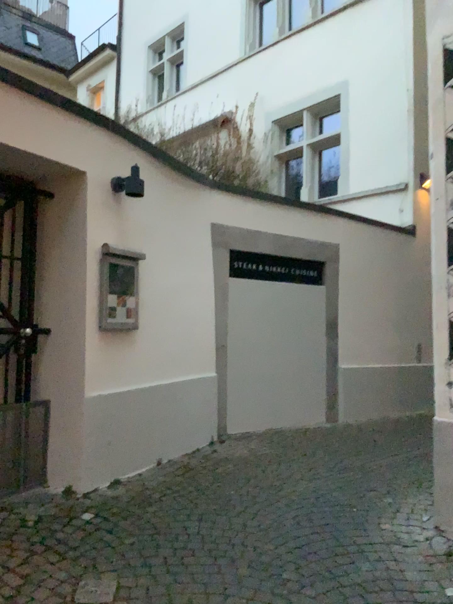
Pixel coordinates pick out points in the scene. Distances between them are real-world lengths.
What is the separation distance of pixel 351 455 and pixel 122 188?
9.58ft

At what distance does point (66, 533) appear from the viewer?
106 inches

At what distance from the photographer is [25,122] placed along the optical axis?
9.83 feet

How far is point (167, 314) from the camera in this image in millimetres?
4223

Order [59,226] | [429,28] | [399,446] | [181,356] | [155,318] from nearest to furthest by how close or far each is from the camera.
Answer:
1. [429,28]
2. [59,226]
3. [155,318]
4. [181,356]
5. [399,446]

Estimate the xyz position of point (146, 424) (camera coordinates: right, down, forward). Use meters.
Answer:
(-0.60, 0.98, 3.84)

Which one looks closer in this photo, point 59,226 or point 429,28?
point 429,28

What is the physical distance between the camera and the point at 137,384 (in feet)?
12.3

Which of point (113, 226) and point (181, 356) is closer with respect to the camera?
point (113, 226)

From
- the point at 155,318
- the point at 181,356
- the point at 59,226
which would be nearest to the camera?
the point at 59,226

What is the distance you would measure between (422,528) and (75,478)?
213 centimetres

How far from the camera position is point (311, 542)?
2.71 meters

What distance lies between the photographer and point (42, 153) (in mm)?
3070

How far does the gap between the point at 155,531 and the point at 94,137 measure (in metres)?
2.53

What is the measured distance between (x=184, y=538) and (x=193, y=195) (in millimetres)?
2964

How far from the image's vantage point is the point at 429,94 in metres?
3.03

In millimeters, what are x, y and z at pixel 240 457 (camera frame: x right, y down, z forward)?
(126, 1352, 4207)

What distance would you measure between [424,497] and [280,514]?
3.34ft

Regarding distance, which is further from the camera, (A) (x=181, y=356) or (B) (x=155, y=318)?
(A) (x=181, y=356)

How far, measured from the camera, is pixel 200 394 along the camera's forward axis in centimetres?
460

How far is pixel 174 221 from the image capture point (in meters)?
4.41

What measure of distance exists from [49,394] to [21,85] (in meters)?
1.95

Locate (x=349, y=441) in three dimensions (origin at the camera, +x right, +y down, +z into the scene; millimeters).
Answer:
(1208, 1425, 4934)
